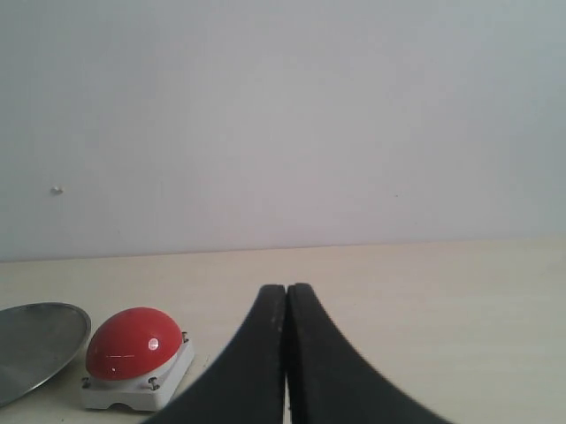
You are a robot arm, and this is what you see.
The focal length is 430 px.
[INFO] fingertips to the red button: 13 inches
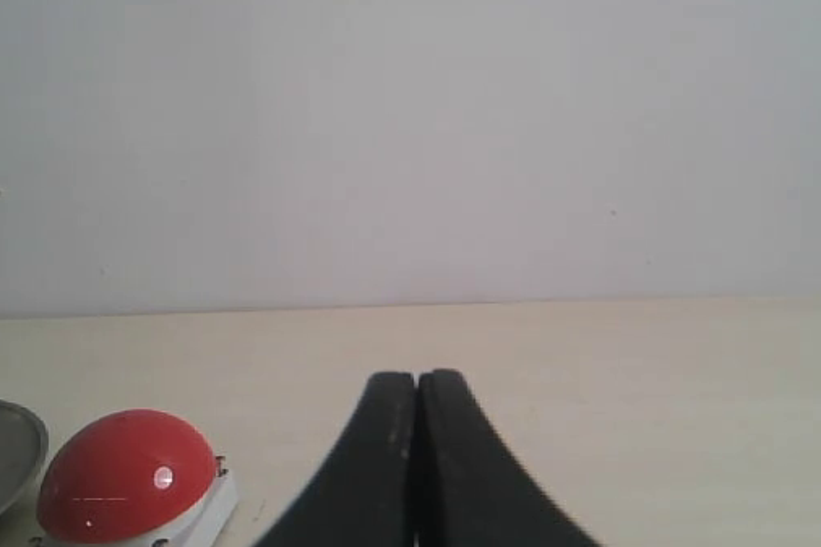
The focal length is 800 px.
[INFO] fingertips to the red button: 13 inches
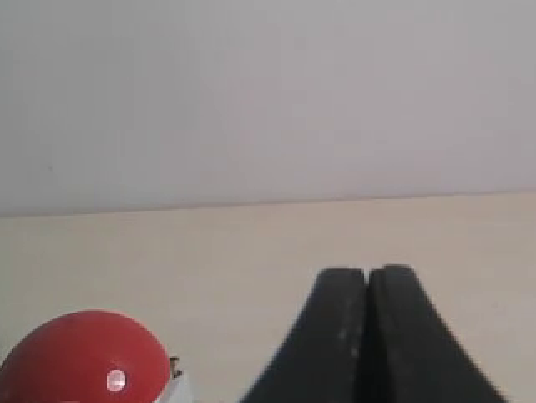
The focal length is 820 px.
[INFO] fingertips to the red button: 13 inches
